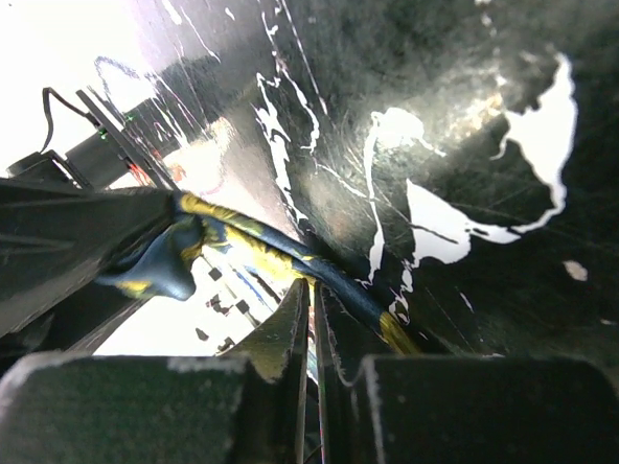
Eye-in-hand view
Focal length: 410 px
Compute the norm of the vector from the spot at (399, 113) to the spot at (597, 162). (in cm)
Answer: About 2.5 cm
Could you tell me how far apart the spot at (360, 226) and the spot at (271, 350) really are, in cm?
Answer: About 3.4 cm
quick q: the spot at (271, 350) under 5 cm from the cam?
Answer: No
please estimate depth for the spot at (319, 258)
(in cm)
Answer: About 13.5 cm
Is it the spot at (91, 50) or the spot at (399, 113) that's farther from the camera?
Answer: The spot at (91, 50)
